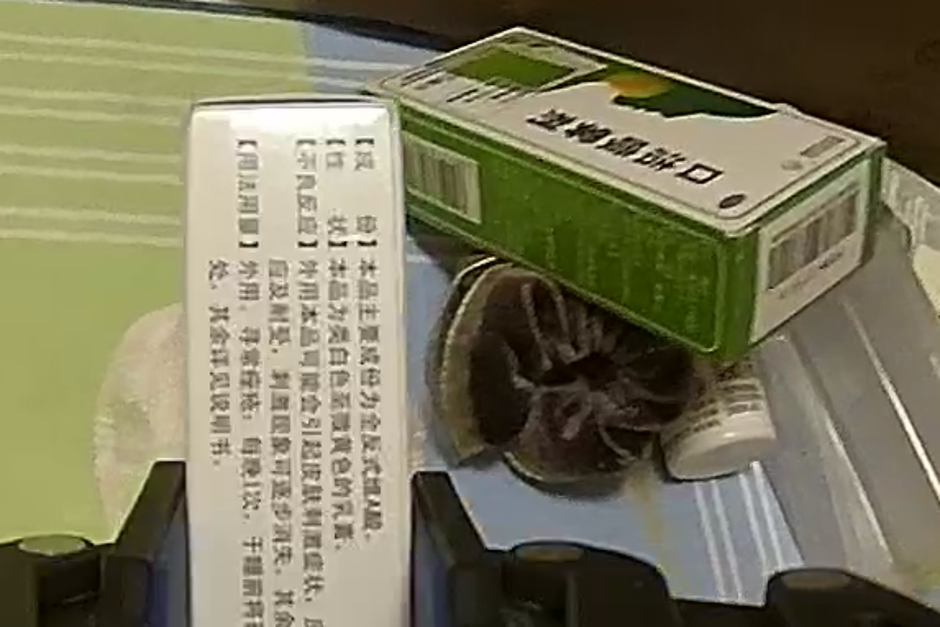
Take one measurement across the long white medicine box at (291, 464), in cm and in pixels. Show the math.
Real span ≈ 2.4 cm
Endpoints: (186, 466), (410, 463)
Apparent span = √((410 − 186)² + (466 − 463)²) = 224 px
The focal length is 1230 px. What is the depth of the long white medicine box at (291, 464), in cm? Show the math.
Distance = focal length × real span ÷ apparent span = 1230 × 2.4 ÷ 224 = 13.2 cm
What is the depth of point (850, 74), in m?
0.33
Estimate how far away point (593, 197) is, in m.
0.24
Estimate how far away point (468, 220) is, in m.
0.28
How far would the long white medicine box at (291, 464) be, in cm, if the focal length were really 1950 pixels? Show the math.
Distance = focal length × real span ÷ apparent span = 1950 × 2.4 ÷ 224 = 20.9 cm
